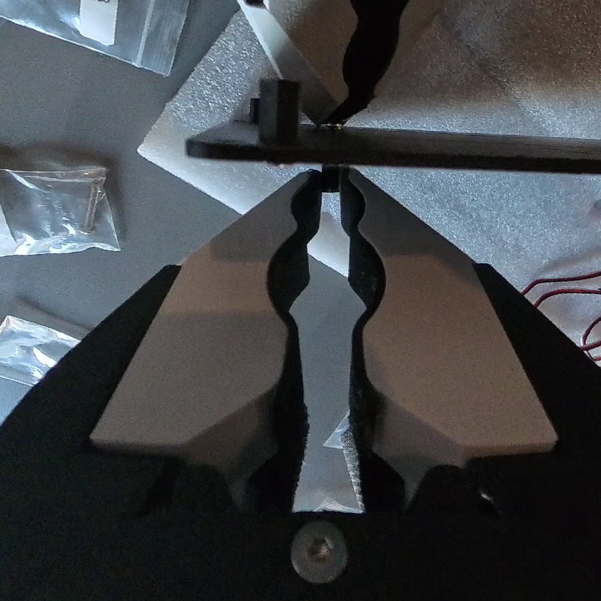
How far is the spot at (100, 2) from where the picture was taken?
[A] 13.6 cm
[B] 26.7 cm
[A] 13.6 cm
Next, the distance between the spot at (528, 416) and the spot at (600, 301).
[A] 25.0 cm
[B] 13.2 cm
[A] 25.0 cm
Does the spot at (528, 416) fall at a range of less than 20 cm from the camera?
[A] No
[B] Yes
[B] Yes
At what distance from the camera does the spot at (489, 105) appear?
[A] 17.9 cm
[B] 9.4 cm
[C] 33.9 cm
[A] 17.9 cm
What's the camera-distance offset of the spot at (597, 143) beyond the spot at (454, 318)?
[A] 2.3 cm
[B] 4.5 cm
[A] 2.3 cm
